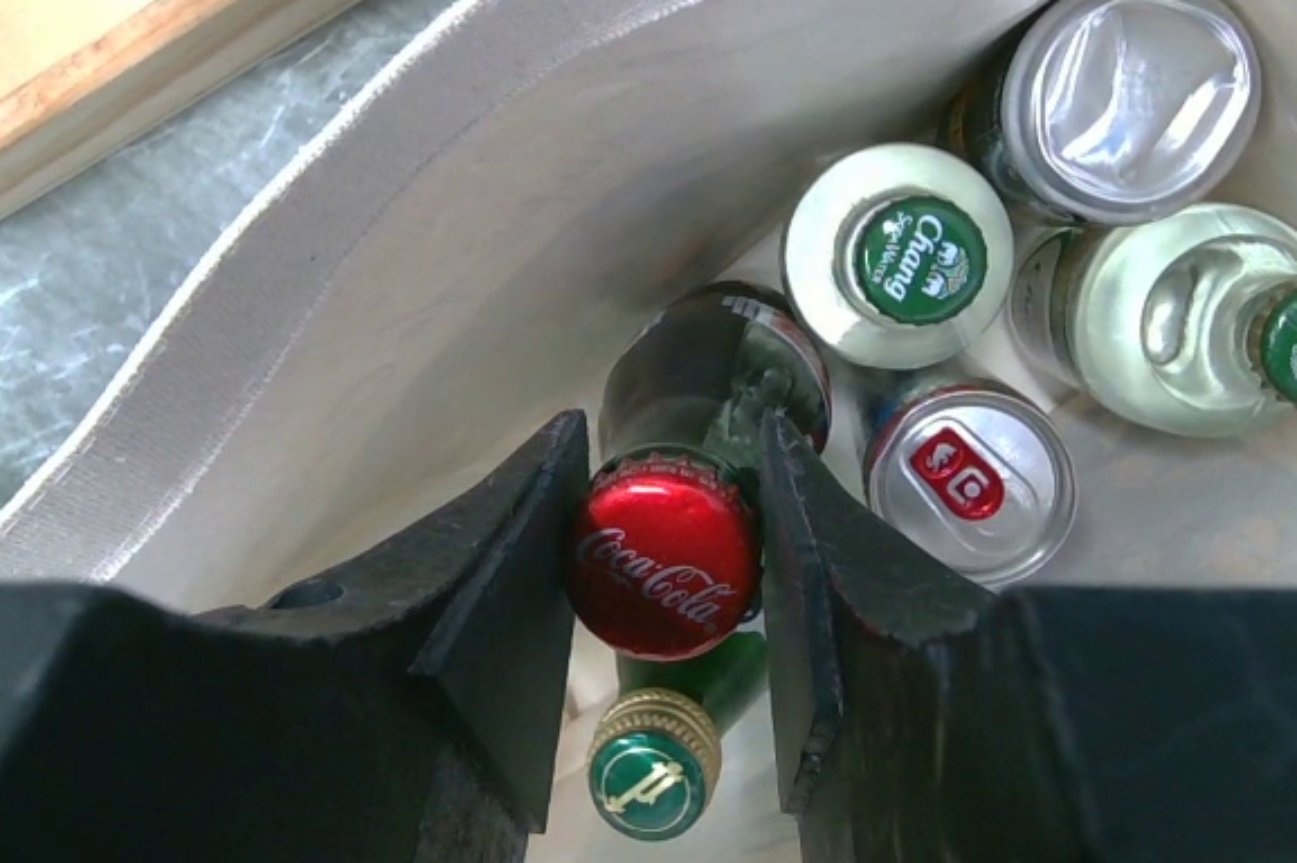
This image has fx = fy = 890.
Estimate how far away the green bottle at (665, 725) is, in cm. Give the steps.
Physical size ≈ 2.6 cm
Opposite edges: (607, 708), (721, 743)
Size in pixels = sqrt((721 - 607)^2 + (743 - 708)^2) = 119 px
Distance from the camera = focal length * physical size / size in pixels = 890 * 2.6 / 119 = 19.4 cm
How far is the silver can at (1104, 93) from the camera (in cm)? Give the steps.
Physical size ≈ 5.5 cm
Opposite edges: (1036, 21), (1203, 197)
Size in pixels = sqrt((1203 - 1036)^2 + (197 - 21)^2) = 243 px
Distance from the camera = focal length * physical size / size in pixels = 890 * 5.5 / 243 = 20.1 cm
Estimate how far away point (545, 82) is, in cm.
12.8
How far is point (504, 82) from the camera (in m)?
0.12
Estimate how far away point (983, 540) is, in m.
0.22
